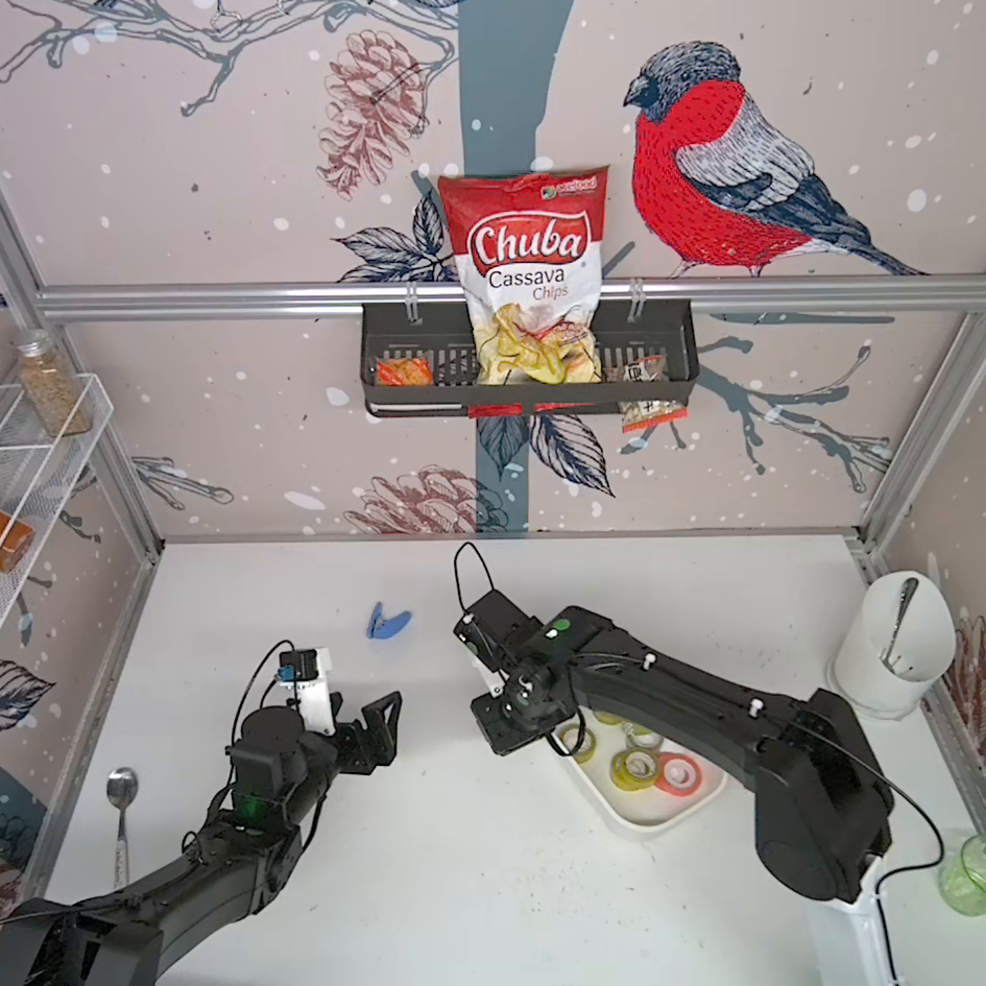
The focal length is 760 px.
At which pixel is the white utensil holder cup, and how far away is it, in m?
(895, 649), 0.978 m
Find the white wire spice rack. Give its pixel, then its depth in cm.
(34, 445), 89.6 cm
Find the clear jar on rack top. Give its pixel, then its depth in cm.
(48, 379), 85.4 cm
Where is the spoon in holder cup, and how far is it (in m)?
(895, 663), 1.037 m
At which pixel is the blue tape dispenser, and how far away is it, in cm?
(382, 629), 108.9 cm
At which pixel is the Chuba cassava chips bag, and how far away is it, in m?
(530, 329), 0.876 m
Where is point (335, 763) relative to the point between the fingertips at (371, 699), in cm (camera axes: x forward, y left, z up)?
-10.9, 2.3, -5.1
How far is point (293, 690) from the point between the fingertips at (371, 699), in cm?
13.9
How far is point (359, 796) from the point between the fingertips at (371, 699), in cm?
14.5
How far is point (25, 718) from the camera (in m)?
0.951
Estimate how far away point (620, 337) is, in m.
0.951
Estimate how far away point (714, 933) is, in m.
0.845
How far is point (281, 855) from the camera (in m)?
0.668
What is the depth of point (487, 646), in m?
0.743
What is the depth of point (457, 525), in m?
1.263
